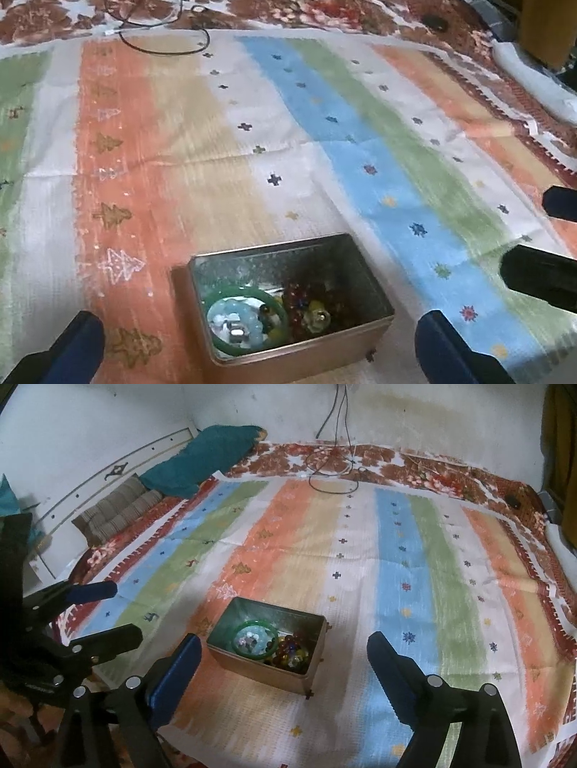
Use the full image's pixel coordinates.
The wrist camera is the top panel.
* **width across the open metal tin at 303,370:** 11.0cm
* **the open metal tin at 303,370 measured length:** 16.3cm
* **estimated 3D distance, the open metal tin at 303,370 to the floral bedspread at 315,3:** 97.4cm
* **depth to the floral bedspread at 315,3:** 95.0cm
